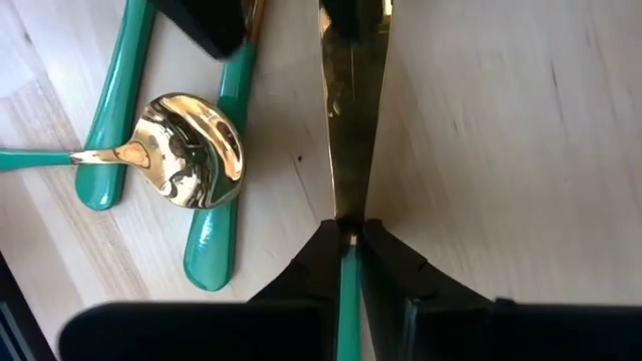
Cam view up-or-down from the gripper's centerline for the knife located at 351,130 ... up
